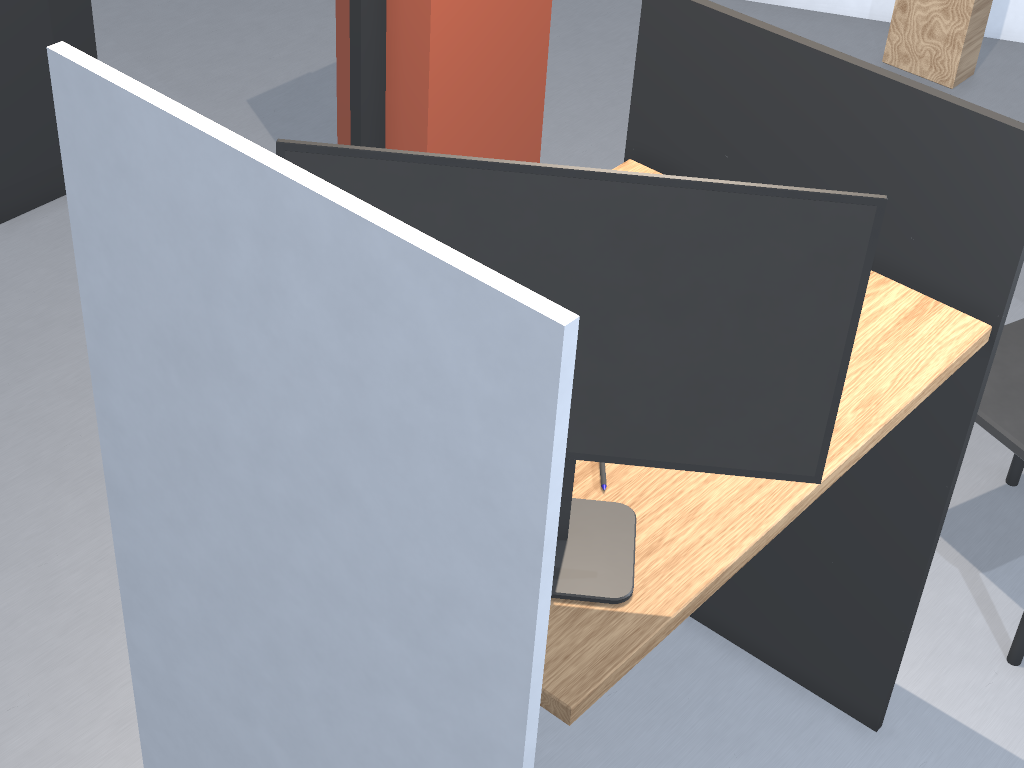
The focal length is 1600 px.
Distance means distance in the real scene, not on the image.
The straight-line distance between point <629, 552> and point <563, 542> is 0.08 m.
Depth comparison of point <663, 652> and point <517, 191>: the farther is point <663, 652>.
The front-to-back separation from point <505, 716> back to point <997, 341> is 0.72 m.
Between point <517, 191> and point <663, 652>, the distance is 1.60 m.
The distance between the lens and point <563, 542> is 1.93 m.
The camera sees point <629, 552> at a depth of 1.93 m.
